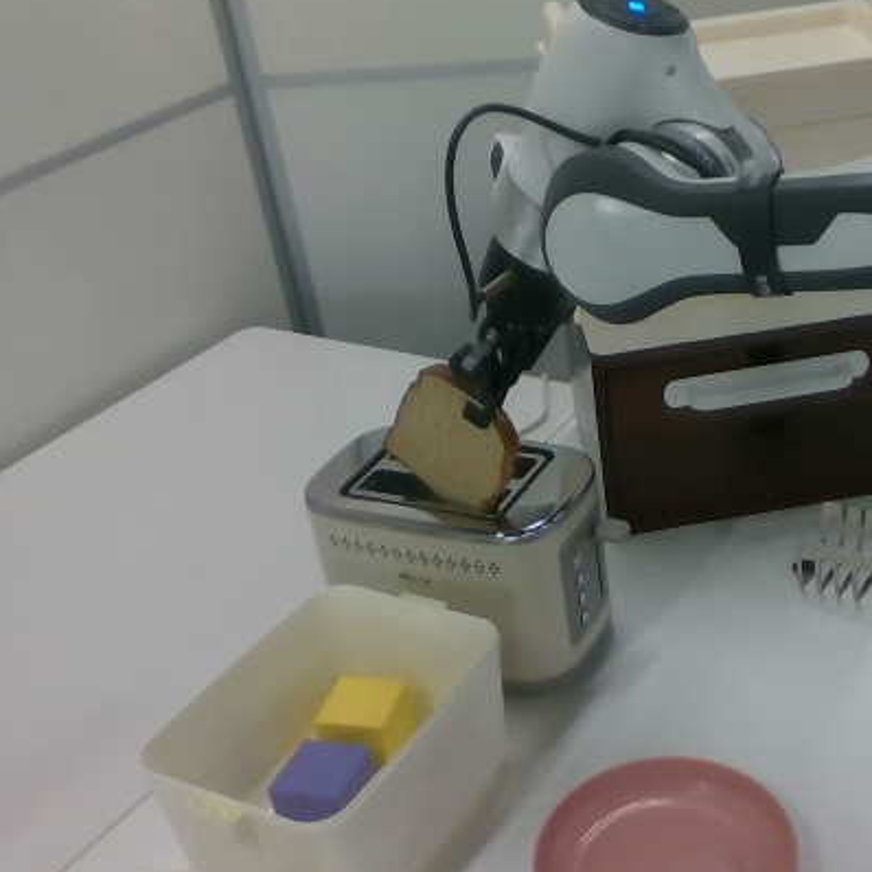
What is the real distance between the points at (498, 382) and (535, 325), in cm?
7.6
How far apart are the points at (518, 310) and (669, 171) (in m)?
0.217
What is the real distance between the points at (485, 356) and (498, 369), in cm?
3.8
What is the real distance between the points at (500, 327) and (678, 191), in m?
0.254
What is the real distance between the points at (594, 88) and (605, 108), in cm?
1.4
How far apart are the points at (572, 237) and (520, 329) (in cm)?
22.4
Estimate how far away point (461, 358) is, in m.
0.958
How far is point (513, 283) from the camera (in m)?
0.930
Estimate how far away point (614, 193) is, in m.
0.746
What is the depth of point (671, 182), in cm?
74.4
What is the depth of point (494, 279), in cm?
94.0
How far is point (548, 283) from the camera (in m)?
0.925
